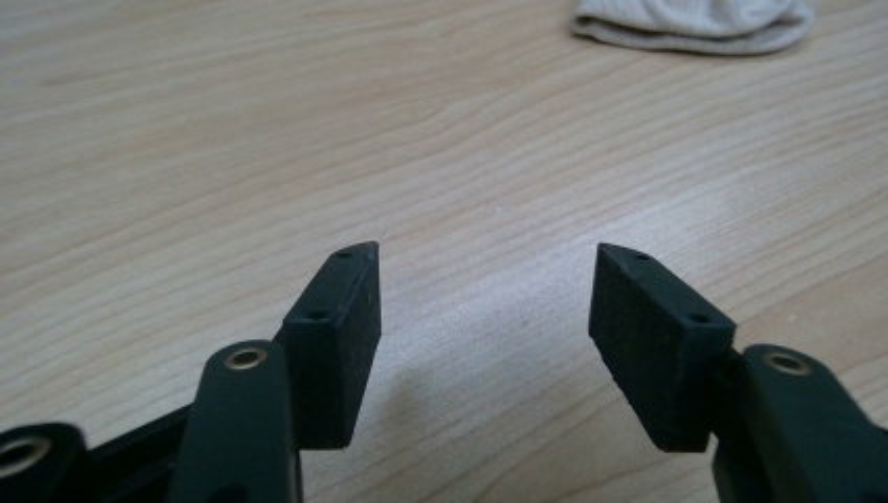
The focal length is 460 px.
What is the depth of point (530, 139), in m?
0.168
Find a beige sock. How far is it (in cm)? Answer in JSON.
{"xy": [711, 26], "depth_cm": 19.0}
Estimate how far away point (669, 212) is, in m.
0.148
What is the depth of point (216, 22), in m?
0.219
